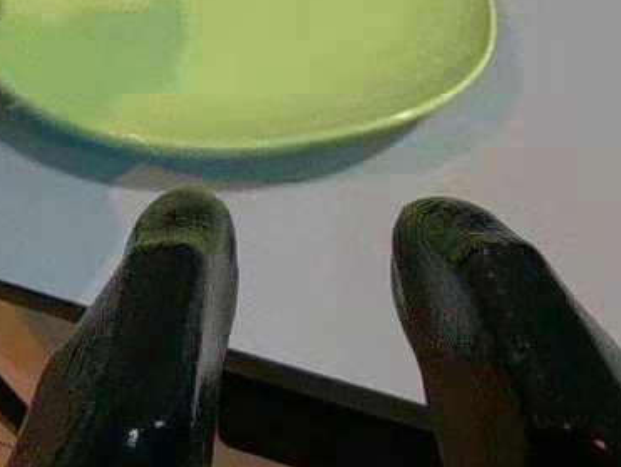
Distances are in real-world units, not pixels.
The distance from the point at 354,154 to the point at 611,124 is 8.4 centimetres.
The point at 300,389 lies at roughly 18.8 centimetres from the camera.
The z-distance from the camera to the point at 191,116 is 24.5 centimetres.
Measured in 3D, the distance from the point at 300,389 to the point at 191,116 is 10.9 centimetres.
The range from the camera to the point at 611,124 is 22.9 centimetres.
